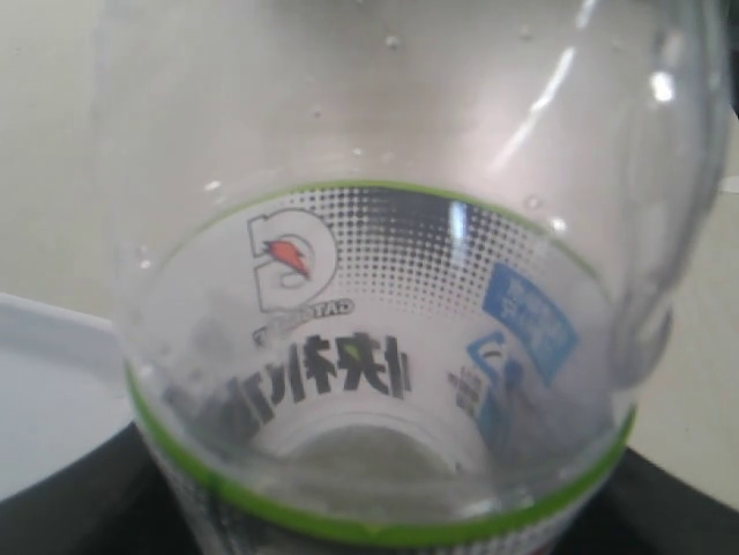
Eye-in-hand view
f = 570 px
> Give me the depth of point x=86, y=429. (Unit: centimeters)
19.7
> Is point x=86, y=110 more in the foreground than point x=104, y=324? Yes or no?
no
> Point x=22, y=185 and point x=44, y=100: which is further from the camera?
point x=44, y=100
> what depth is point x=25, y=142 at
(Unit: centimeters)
32.5
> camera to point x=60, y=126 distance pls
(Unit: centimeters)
33.9
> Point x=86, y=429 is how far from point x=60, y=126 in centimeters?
21.3
